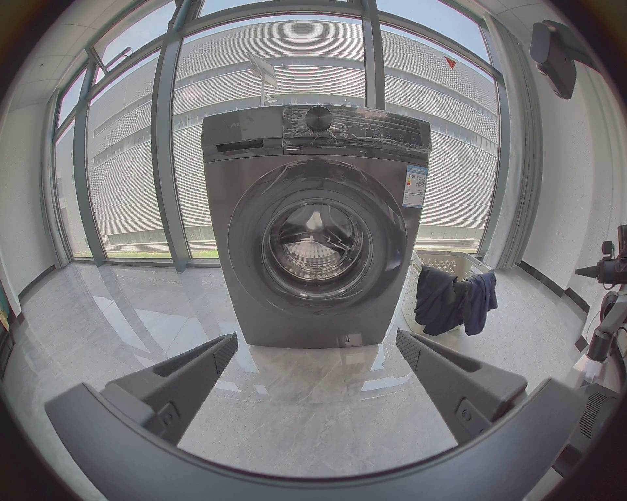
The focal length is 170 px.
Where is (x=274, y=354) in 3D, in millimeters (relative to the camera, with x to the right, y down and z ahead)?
(-162, 445, 641)

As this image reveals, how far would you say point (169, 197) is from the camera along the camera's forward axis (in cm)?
101.8

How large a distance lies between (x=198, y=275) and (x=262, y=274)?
1039 mm

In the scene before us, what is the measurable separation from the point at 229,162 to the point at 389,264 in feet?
1.658

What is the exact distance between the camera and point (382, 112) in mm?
319

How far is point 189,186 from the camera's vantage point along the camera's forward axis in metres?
1.082

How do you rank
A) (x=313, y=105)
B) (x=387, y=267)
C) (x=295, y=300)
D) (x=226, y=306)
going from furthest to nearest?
1. (x=226, y=306)
2. (x=295, y=300)
3. (x=387, y=267)
4. (x=313, y=105)

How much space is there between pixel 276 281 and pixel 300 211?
0.224 metres

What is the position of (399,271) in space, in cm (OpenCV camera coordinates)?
(27.1, 6.9, 49.3)

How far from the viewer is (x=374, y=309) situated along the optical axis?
56.3 cm

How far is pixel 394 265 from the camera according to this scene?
47.6cm

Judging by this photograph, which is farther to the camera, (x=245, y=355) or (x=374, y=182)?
(x=245, y=355)

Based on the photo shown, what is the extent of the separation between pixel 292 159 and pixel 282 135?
60 millimetres

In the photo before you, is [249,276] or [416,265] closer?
[249,276]

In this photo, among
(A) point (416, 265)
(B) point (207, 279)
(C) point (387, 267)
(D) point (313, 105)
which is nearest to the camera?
(D) point (313, 105)

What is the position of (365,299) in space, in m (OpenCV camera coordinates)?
(0.172, 0.162, 0.523)

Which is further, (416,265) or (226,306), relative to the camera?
(226,306)

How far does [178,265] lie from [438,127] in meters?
2.363

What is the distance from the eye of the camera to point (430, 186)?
115.1cm

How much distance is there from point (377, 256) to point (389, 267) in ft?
0.208

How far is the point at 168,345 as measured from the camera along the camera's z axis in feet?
1.964

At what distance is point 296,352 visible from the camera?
2.157ft

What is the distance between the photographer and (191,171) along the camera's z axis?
103.5 cm
